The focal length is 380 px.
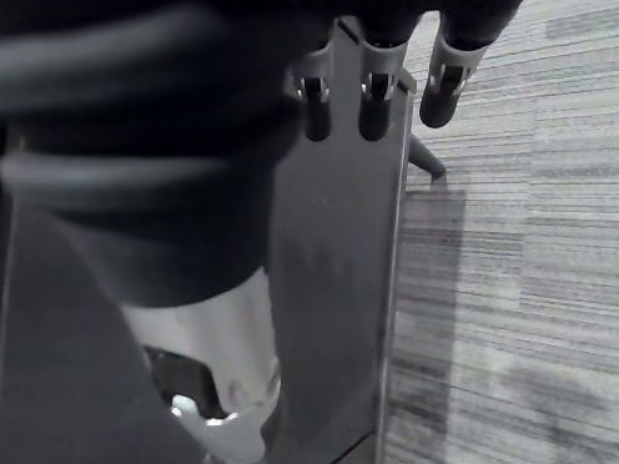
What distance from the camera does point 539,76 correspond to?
572mm

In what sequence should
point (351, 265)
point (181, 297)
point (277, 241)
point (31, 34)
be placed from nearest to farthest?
point (31, 34), point (181, 297), point (277, 241), point (351, 265)

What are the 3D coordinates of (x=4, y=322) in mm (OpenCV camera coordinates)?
(-104, 31, 131)

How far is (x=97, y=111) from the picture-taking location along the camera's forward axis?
0.153 ft

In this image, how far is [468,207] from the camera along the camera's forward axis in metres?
0.60

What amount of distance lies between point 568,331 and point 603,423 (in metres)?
0.12

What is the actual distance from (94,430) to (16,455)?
27 mm

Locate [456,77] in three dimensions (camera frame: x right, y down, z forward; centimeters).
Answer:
(5.3, -5.6, 13.5)

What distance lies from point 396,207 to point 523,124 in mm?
312

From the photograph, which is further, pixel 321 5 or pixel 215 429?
pixel 215 429

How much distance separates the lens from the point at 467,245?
0.60 m

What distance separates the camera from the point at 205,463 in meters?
0.20

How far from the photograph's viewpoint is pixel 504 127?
1.936 feet

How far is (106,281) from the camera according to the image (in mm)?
64

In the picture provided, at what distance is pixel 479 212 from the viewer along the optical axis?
0.59 m

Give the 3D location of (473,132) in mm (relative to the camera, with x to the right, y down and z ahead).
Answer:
(273, -166, 618)

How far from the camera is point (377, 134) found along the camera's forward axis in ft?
0.60

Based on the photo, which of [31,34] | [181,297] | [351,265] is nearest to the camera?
[31,34]

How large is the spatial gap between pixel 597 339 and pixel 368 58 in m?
0.54

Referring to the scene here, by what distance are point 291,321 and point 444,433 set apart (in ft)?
1.48

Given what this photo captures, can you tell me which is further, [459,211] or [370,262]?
[459,211]

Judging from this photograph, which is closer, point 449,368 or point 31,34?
point 31,34

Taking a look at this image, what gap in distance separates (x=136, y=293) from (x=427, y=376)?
2.046ft
